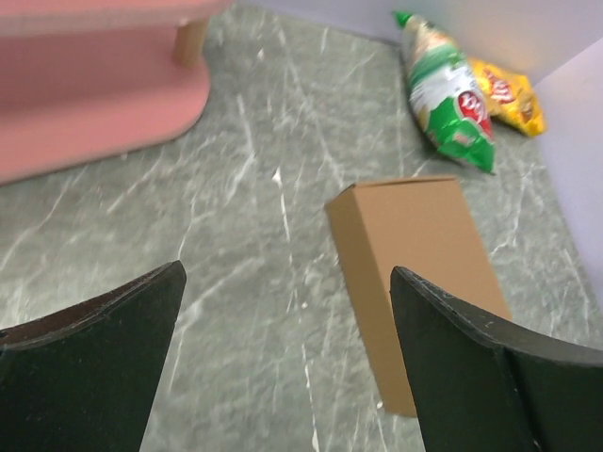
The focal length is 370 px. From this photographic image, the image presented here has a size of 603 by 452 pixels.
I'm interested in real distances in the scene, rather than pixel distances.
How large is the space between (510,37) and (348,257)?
57.4 centimetres

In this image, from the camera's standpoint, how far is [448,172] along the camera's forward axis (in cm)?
61.3

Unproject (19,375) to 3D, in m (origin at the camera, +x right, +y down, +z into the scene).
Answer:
(-0.049, 0.026, 0.064)

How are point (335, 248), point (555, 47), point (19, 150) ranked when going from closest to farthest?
point (19, 150) → point (335, 248) → point (555, 47)

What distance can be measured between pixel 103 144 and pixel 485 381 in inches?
15.31

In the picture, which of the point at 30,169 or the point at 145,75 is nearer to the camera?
the point at 30,169

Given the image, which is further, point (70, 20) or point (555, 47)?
point (555, 47)

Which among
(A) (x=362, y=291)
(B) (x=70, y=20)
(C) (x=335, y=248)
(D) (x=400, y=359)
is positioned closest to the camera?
(B) (x=70, y=20)

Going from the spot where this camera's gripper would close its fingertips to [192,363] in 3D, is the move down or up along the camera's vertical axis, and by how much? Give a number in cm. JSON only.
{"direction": "down", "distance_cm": 11.3}

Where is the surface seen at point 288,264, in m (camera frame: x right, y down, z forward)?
(-0.013, 0.042, 0.433)

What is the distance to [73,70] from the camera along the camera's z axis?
1.223ft

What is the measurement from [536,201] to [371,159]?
0.38 meters

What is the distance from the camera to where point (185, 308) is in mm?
369

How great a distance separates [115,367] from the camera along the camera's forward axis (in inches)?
3.79

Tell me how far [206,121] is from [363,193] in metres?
0.21

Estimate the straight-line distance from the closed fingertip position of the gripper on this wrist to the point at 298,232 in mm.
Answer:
304

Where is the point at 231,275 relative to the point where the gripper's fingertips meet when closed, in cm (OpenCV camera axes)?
(-6.9, 3.3, 25.1)

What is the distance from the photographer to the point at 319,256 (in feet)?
1.49

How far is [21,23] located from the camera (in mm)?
211

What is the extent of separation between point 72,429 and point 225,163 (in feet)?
1.27

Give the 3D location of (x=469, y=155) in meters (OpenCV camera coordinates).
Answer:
(0.264, -0.113, 0.572)

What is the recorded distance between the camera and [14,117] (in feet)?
1.10

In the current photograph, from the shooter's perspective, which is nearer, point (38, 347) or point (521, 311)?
point (38, 347)

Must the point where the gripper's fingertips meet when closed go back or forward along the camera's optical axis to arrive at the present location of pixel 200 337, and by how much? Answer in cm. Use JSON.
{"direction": "forward", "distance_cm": 21.6}

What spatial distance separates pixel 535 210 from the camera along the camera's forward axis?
2.238ft

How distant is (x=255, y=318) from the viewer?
395 millimetres

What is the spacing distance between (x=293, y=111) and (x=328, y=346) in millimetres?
316
